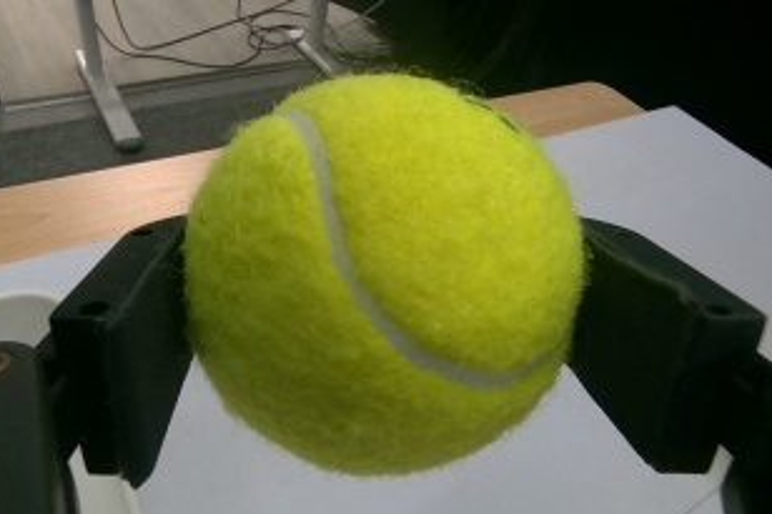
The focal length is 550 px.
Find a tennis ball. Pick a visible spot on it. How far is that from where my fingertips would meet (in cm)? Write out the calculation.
Where the fingertips would meet: at (364, 277), depth ≈ 10.8 cm
Tennis ball: at (382, 249), depth ≈ 7.3 cm
Ahead = object depth - fingertip depth = 7.3 - 10.8 = -3.5 cm
Right of the fingertips ≈ 0.1 cm
Down from the fingertips ≈ -0.2 cm
Straight-line distance = √(ahead² + right² + down²) = √((-3.5)² + 0.1² + (-0.2)²) = 3.5 cm
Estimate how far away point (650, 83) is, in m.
1.217
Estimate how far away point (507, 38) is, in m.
1.546
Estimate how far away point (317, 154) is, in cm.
7.7
